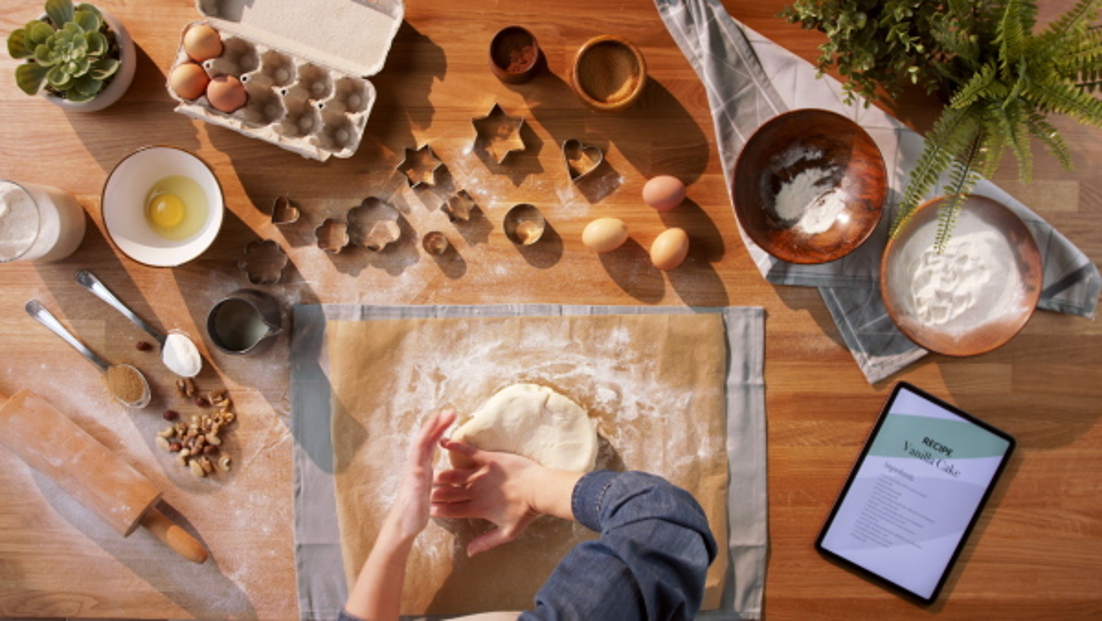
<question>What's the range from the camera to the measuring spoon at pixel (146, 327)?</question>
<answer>1.027 m</answer>
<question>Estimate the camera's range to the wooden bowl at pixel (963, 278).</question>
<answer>0.995 m</answer>
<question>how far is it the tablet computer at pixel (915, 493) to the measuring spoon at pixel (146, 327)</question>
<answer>1.018 m</answer>
